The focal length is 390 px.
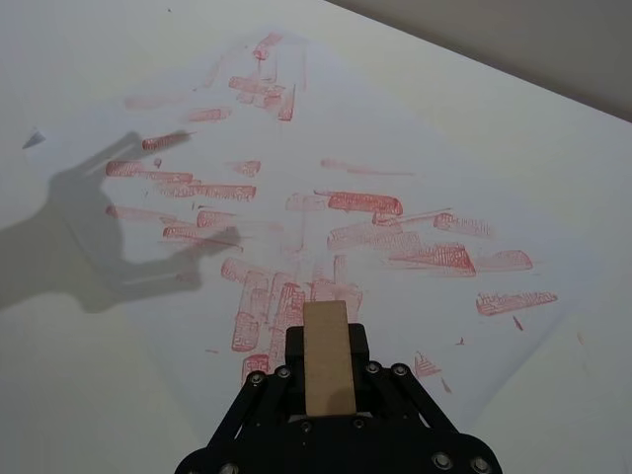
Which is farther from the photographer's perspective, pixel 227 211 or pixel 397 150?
pixel 397 150

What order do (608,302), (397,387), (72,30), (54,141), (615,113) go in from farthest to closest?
(72,30) → (615,113) → (54,141) → (608,302) → (397,387)

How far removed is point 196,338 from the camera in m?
0.187

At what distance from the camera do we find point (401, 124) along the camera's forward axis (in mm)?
263

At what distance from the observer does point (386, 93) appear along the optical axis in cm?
27.9

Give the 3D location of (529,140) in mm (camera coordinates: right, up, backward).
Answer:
(144, 64, -257)

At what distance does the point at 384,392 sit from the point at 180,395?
9.4 centimetres

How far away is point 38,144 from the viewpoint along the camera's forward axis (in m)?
0.251

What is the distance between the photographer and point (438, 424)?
12.4cm

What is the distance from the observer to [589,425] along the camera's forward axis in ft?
0.556

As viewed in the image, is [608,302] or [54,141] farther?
[54,141]

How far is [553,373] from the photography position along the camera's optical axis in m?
0.181

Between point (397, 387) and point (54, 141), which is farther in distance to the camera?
point (54, 141)

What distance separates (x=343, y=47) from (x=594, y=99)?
0.188 m

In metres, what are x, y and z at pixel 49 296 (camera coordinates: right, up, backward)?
(-0.135, -0.030, -0.198)

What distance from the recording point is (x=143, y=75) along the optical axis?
28.7 centimetres

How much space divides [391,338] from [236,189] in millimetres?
123

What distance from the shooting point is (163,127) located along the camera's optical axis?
0.850ft

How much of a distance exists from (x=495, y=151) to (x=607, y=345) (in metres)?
0.128

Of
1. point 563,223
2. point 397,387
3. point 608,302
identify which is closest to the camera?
point 397,387

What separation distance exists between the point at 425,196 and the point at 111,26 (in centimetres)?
29.2

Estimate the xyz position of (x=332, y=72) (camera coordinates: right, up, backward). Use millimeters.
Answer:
(14, 123, -290)

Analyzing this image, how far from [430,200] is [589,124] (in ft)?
0.446
